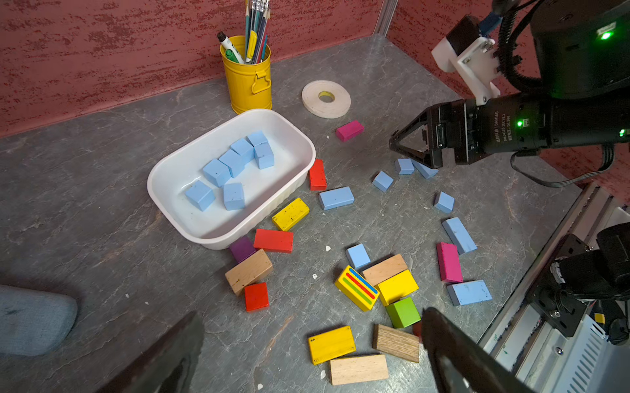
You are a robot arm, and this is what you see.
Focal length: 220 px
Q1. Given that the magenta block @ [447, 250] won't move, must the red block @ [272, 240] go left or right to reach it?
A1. right

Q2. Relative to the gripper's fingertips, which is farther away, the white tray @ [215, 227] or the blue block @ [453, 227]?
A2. the blue block

